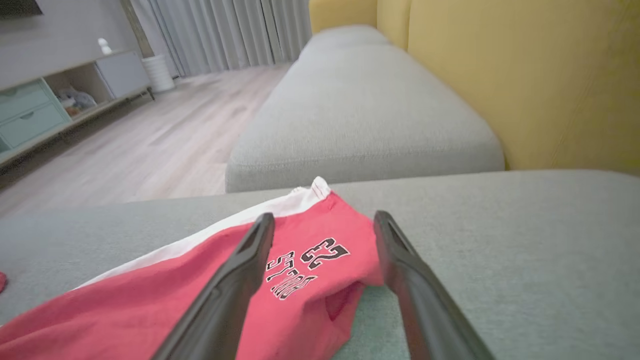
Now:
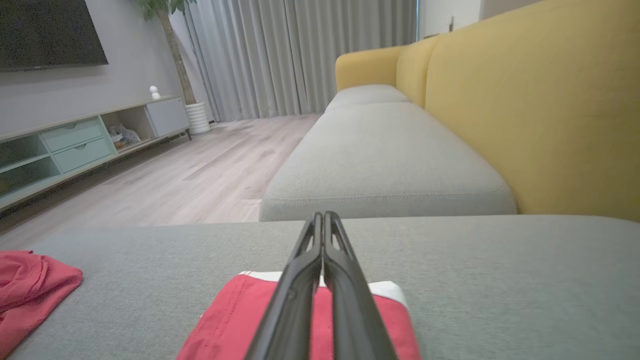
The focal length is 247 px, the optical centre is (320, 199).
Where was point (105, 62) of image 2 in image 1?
[39, 12]
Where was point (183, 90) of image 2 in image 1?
[137, 41]
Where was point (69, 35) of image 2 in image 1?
out of view
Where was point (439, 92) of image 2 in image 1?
[424, 31]
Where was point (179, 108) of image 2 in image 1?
[135, 63]
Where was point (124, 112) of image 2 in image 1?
[71, 72]
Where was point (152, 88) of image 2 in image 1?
[100, 41]
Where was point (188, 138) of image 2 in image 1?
[150, 97]
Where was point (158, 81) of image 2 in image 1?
[107, 32]
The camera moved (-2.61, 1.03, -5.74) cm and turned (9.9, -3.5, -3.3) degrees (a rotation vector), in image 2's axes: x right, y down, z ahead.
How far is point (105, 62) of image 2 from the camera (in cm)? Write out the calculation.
In image 1: (39, 12)
Lens distortion: too large to triangulate
Estimated depth ≈ 210.5 cm
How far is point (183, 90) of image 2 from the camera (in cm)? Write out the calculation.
In image 1: (137, 41)
Lens distortion: too large to triangulate
Estimated depth ≈ 298.8 cm
